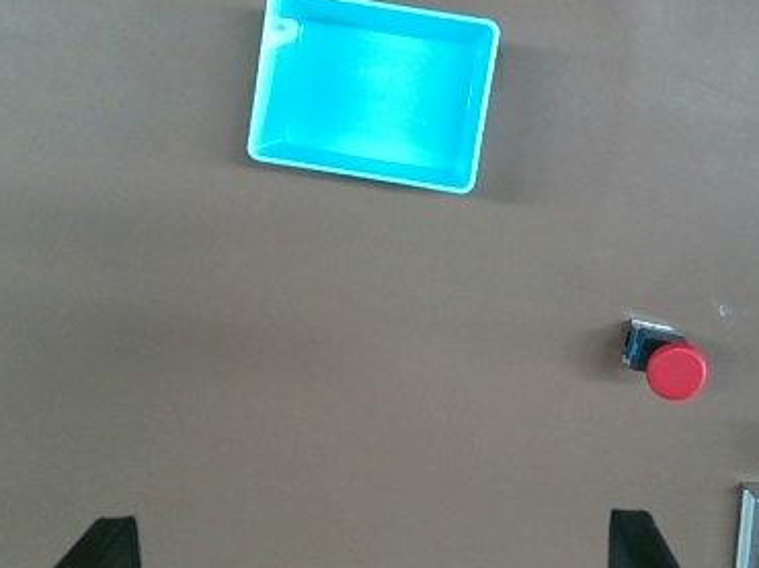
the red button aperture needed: 0.038 m
